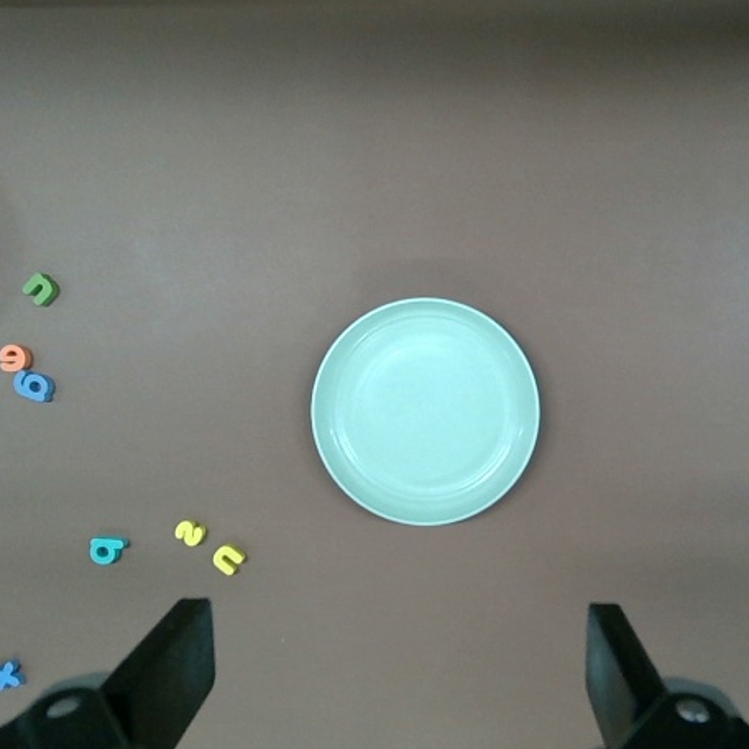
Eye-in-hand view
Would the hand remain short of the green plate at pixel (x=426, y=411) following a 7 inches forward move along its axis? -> yep
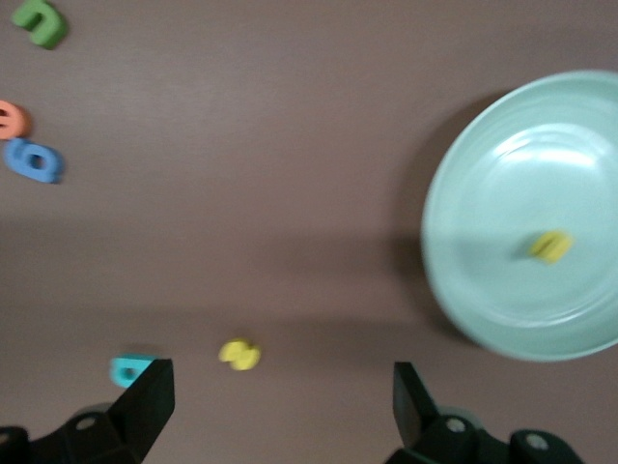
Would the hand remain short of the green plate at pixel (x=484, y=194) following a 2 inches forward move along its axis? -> yep
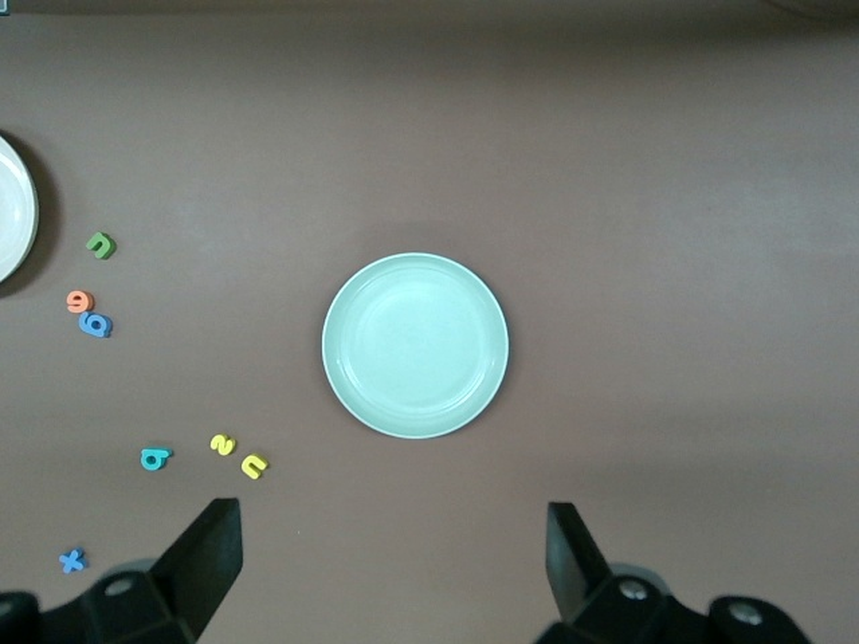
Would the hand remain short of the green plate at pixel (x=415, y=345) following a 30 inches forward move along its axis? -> nope
